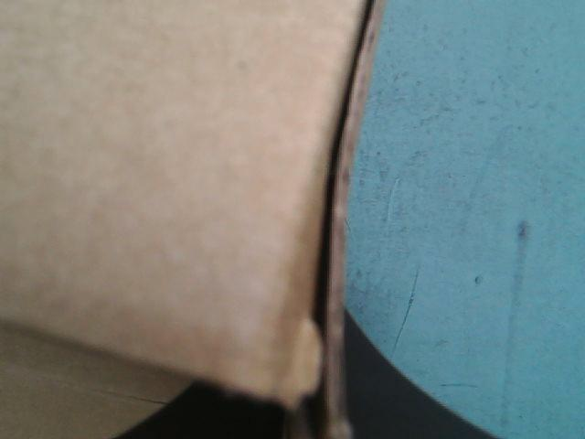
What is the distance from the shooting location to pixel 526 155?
0.839ft

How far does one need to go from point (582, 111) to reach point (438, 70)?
0.277ft

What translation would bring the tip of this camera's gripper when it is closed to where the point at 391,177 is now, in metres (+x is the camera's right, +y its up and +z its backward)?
(0.055, 0.044, -0.132)

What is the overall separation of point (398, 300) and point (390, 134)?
0.09 metres

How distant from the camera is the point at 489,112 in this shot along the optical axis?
26.1 centimetres

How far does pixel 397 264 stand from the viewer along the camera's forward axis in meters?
0.24

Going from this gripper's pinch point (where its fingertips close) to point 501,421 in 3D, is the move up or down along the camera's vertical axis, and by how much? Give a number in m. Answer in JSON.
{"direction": "down", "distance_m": 0.080}

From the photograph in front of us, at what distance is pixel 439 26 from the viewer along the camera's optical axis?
0.894ft

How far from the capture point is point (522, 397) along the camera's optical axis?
0.23 meters

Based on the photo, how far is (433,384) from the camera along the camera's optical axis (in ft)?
0.76

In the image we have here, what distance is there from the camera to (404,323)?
0.24 m

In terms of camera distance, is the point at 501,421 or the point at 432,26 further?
the point at 432,26

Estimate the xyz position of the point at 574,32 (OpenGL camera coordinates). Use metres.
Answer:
(0.168, 0.099, -0.270)

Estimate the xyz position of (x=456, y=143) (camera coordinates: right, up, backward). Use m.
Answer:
(0.094, 0.031, -0.258)

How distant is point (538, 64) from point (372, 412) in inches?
10.31

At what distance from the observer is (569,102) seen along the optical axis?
26.2cm

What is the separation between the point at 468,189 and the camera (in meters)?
0.25

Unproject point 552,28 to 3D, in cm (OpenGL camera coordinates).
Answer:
(15.5, 10.1, -27.1)

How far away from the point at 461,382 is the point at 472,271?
0.187ft

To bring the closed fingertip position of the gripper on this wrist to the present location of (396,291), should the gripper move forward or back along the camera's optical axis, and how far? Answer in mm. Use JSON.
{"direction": "forward", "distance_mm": 120}

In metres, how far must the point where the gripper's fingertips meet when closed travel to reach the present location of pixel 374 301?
0.13

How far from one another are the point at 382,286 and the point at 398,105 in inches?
4.10

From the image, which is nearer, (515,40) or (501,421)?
(501,421)
